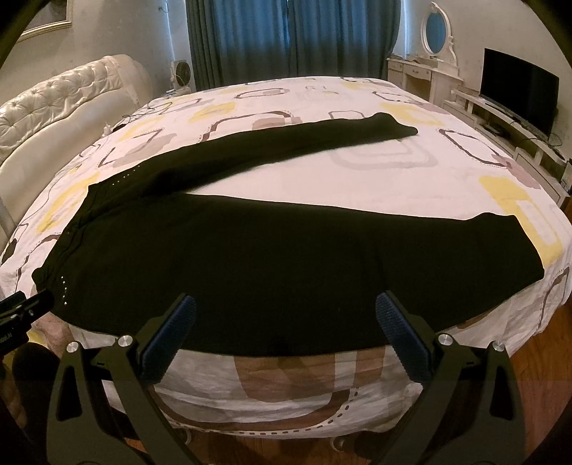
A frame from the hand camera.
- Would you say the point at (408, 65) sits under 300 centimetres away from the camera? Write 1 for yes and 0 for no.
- 1
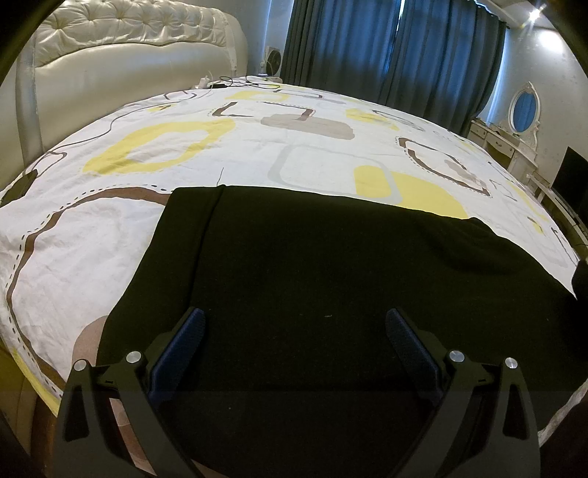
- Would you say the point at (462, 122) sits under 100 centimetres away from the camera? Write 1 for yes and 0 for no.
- 0
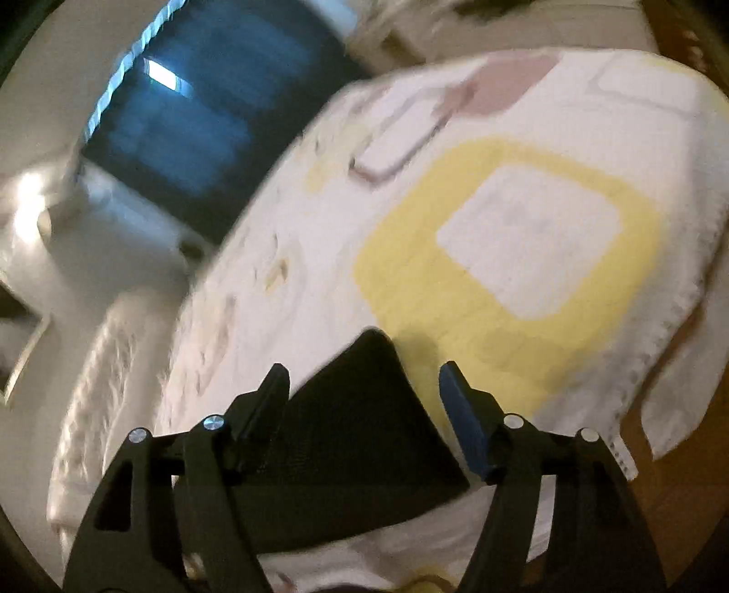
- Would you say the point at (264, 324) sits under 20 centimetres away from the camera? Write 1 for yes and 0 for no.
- 0
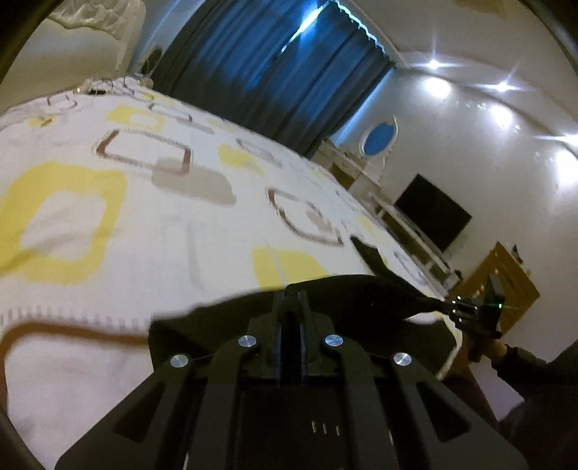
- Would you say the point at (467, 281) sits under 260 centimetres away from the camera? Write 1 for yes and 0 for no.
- 1
